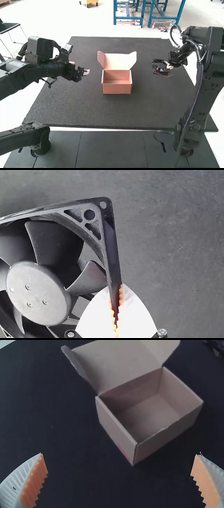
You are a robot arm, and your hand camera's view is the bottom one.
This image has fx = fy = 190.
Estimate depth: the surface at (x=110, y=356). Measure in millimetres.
385 millimetres

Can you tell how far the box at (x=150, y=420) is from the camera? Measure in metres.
0.432 metres

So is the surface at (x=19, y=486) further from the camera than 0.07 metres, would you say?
yes

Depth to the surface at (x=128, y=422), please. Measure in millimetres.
429 millimetres

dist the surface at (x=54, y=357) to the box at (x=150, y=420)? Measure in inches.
15.5 inches

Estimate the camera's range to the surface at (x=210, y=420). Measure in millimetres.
436 millimetres

